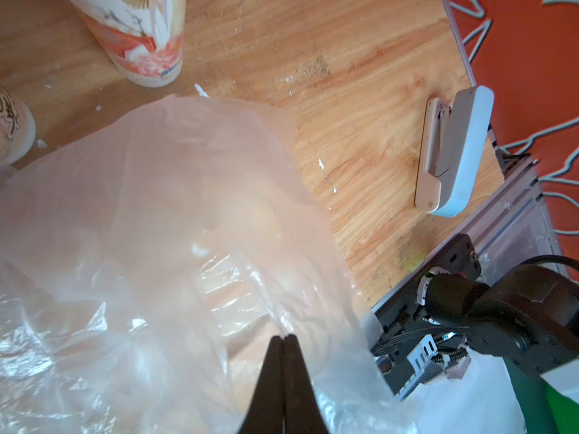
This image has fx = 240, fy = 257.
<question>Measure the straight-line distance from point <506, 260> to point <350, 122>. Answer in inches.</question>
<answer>Roughly 14.4 inches in a straight line.</answer>
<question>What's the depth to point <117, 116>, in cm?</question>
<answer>Approximately 20.6 centimetres.</answer>
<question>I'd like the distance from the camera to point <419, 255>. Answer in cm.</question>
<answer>Roughly 34.8 centimetres from the viewpoint.</answer>
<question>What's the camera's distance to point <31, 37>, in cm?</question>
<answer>Roughly 18.2 centimetres from the viewpoint.</answer>
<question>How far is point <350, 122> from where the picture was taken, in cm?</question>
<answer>Somewhere near 29.9 centimetres.</answer>
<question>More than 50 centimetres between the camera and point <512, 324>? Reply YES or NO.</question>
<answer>NO</answer>
